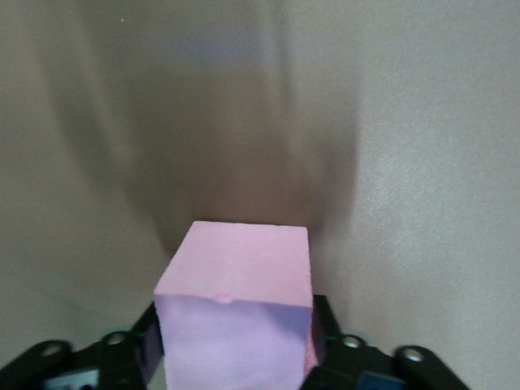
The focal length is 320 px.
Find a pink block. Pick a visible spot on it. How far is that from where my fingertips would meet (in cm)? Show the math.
Where the fingertips would meet: at (242, 317), depth ≈ 16.4 cm
Pink block: at (233, 292), depth ≈ 12.4 cm
Ahead = object depth - fingertip depth = 12.4 - 16.4 = -4.0 cm
Right of the fingertips ≈ -0.1 cm
Down from the fingertips ≈ -2.5 cm
Straight-line distance = sqrt(ahead^2 + right^2 + down^2) = sqrt((-4.0)^2 + (-0.1)^2 + (-2.5)^2) = 4.7 cm
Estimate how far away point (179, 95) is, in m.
0.148
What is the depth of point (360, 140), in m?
0.143
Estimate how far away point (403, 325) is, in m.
0.180
